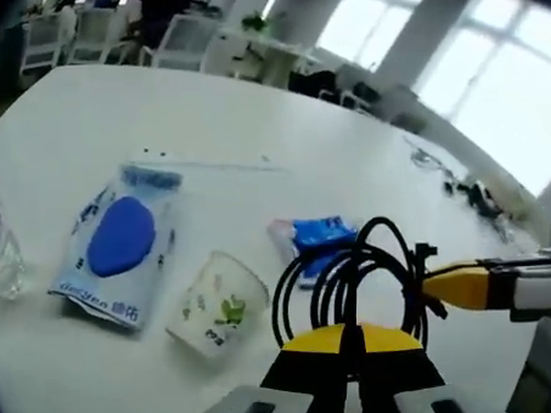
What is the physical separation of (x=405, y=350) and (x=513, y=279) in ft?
0.357

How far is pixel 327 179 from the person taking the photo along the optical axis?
1.720ft

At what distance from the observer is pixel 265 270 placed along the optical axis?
30.1cm

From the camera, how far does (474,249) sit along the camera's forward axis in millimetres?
529

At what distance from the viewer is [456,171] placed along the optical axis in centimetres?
115.3

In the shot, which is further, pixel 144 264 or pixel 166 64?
pixel 166 64

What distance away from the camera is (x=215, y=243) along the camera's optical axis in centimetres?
30.7

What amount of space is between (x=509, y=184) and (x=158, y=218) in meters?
1.582

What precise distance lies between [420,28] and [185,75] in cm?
283.1

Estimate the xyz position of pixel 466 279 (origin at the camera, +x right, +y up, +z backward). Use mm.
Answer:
(120, -48, -128)

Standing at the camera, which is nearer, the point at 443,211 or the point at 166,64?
the point at 443,211

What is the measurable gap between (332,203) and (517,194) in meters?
1.279

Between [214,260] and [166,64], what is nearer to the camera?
[214,260]

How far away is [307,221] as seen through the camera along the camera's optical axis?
1.266ft

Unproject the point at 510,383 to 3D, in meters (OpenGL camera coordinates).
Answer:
(0.361, -0.302, -0.213)

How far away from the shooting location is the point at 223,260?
21.3cm

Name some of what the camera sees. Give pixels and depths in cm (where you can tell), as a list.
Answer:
- blue-and-white flat pouch (117, 244)
- white table (86, 147)
- blue tissue pack (320, 237)
- coiled black cable (348, 281)
- paper cup (215, 303): 18.5 cm

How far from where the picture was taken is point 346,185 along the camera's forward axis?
531mm
